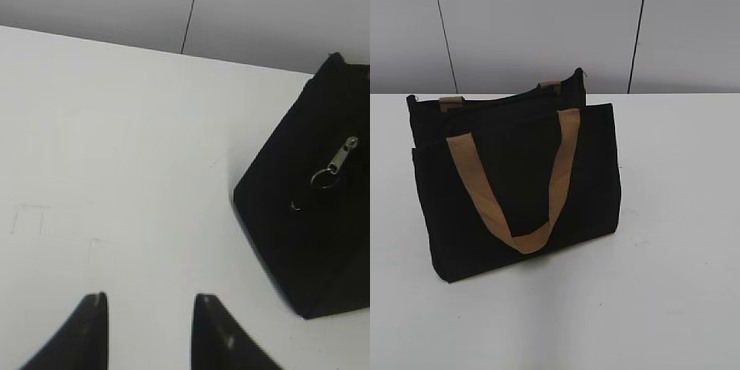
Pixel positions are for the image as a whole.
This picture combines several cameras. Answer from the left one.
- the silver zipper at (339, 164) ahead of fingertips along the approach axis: 24.9 cm
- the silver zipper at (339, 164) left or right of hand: right
